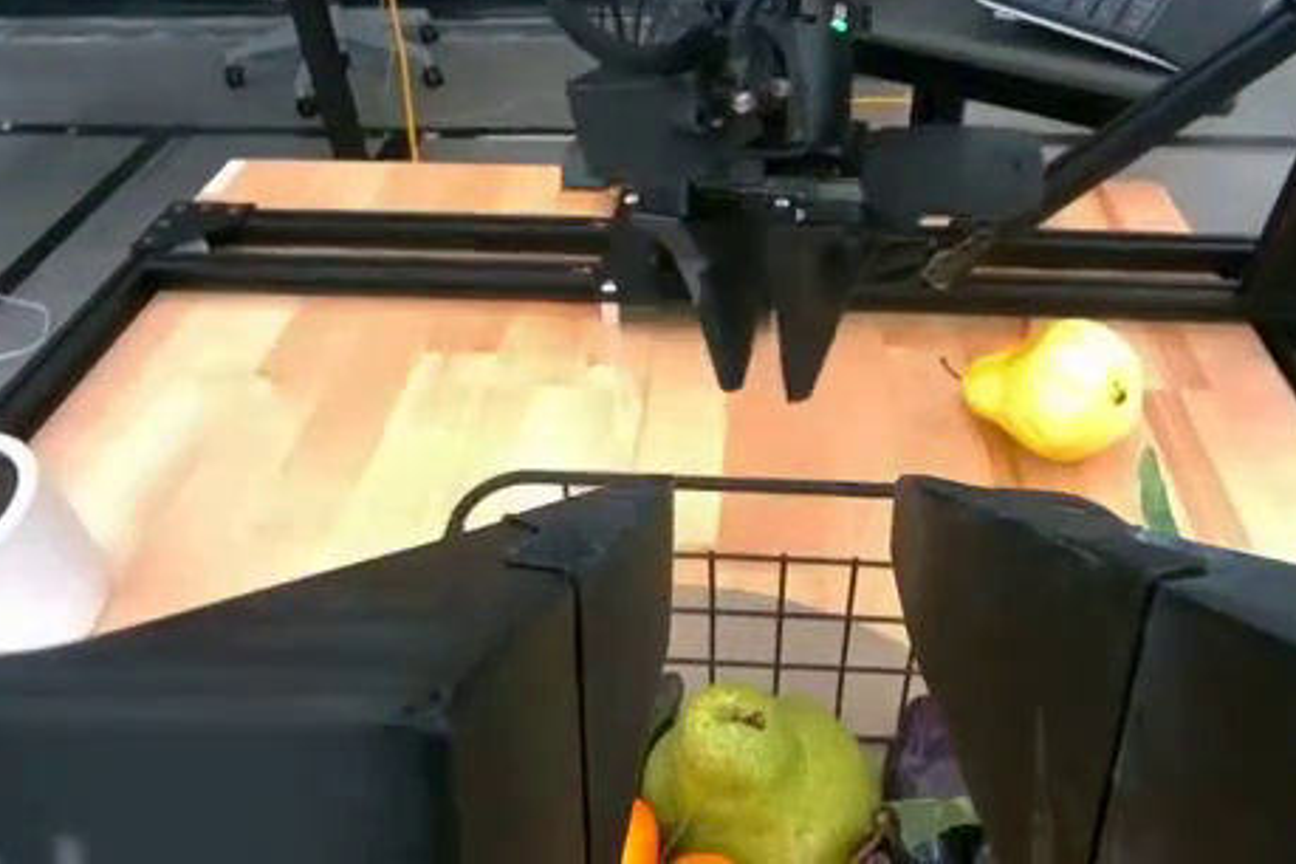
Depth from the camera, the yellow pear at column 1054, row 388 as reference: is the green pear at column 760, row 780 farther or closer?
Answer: Closer
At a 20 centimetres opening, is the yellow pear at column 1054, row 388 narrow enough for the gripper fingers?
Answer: Yep
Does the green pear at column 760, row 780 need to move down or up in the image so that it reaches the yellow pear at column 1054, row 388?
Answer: Up
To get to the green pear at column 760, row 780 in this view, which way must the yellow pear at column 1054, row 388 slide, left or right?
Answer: Left
